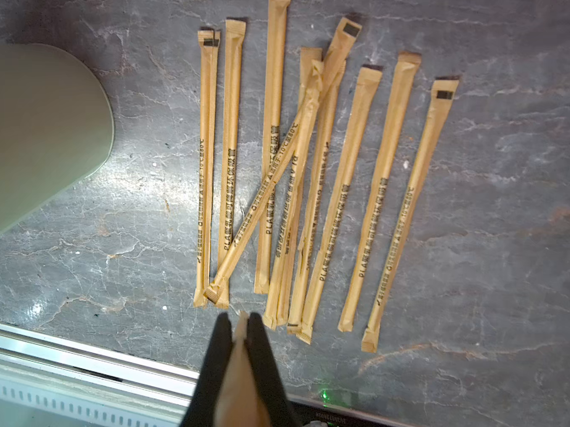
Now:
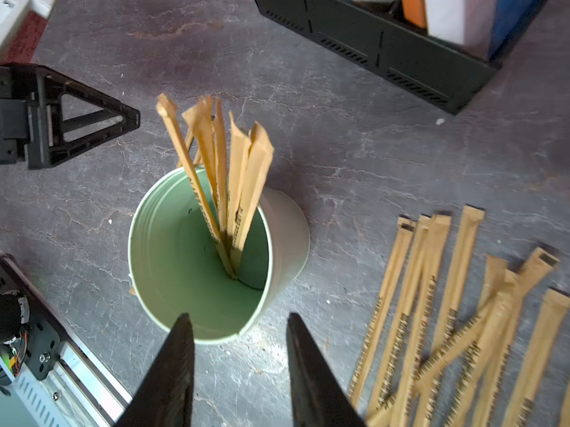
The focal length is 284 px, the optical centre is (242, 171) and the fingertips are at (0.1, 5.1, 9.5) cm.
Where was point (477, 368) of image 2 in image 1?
[296, 176]
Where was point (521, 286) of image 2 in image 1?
[326, 74]
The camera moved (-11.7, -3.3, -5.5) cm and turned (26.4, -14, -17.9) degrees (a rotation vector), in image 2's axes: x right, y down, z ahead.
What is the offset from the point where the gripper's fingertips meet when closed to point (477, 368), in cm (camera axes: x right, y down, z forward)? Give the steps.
Same point in image 1: (296, 176)
Lens distortion: small
Without the rotation = (296, 176) rotated by (-26.4, 14, 17.9) degrees = (358, 358)
Disparity in x = 358 − 477 = -119 px
Pixels from centre = 358 − 242 = 116 px
Depth = (focal length × move right − pixels from centre × move ahead) ÷ disparity = (284 × (-11.7) − 116 × (-5.5)) ÷ (-119) = (-3322.8 − (-638)) ÷ (-119) = -2684.8 ÷ (-119) = 22.6 cm
Right of the camera ≈ 18.8 cm
Down from the camera ≈ 14.8 cm
From the fingertips = (right, down, depth) − fingertips = (18.8, 14.8, 22.6) − (0.1, 5.1, 9.5) = (18.7, 9.7, 13.1) cm
Would the fingertips close on that exact spot? no
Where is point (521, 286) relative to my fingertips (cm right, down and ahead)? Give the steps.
Same point in image 1: (326, 74)
Lens distortion: small
Without the rotation = (326, 74) rotated by (-26.4, 14, 17.9) degrees = (413, 249)
Disparity in x = 413 − 521 = -108 px
Pixels from centre = 413 − 242 = 171 px
Depth = (focal length × move right − pixels from centre × move ahead) ÷ disparity = (284 × (-11.7) − 171 × (-5.5)) ÷ (-108) = (-3322.8 − (-940.5)) ÷ (-108) = -2382.3 ÷ (-108) = 22.1 cm
Right of the camera ≈ 21.9 cm
Down from the camera ≈ 8.3 cm
From the fingertips = (right, down, depth) − fingertips = (21.9, 8.3, 22.1) − (0.1, 5.1, 9.5) = (21.8, 3.2, 12.6) cm
Would the fingertips close on that exact spot? no
